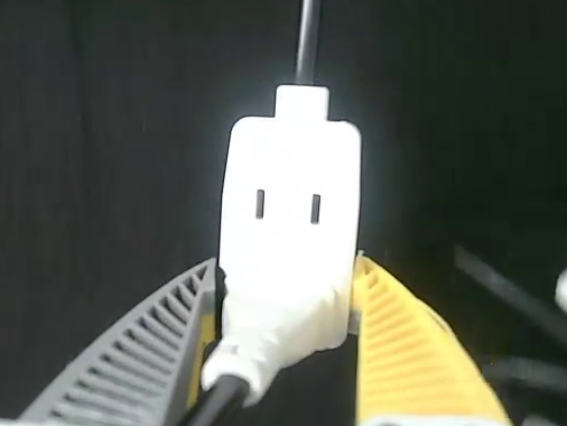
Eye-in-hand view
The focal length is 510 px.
From the camera, how far is the spot at (x=277, y=59)? [centimeters]
=> 19.1cm
How far is the spot at (x=143, y=243) from me, looking through this camera? [centimeters]
=> 18.5cm
Is the spot at (x=528, y=401) nearer than 26cm to the camera or not? (yes/no)
=> yes
Tell me the distance from the viewpoint to the spot at (x=35, y=230). [centimeters]
=> 19.0cm
Of the spot at (x=98, y=369) and the spot at (x=172, y=154), which has the smaller depth?
=> the spot at (x=98, y=369)
Calculate the distance from the spot at (x=528, y=401) to the spot at (x=216, y=114). [centimeters]
=> 14.3cm
how far away is the spot at (x=216, y=114) from the camera in this shot
[centimeters]
=> 19.0cm
Tell me how far it is between the spot at (x=143, y=243) and the spot at (x=35, y=230). [centimeters]
=> 4.3cm
